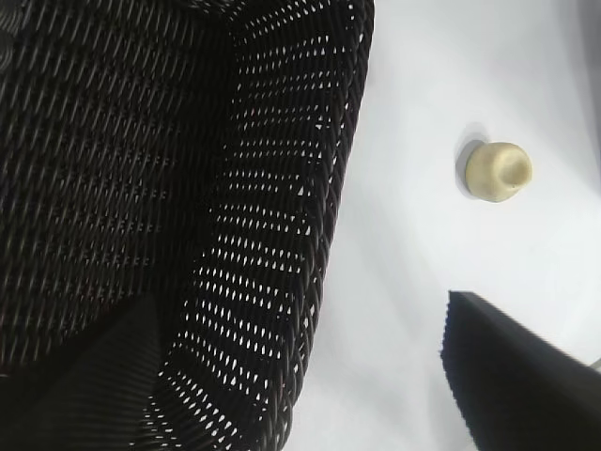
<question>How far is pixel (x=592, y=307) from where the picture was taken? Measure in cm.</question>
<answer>64.0 centimeters.</answer>
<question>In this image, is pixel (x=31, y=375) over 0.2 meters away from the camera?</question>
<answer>Nope.</answer>
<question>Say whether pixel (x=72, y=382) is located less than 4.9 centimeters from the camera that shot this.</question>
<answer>Nope.</answer>
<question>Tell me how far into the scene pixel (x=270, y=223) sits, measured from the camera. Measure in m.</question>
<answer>0.277 meters.</answer>
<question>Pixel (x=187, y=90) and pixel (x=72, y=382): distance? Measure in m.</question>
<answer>0.255 meters.</answer>
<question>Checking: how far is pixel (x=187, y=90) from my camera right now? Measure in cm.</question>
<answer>30.5 centimeters.</answer>
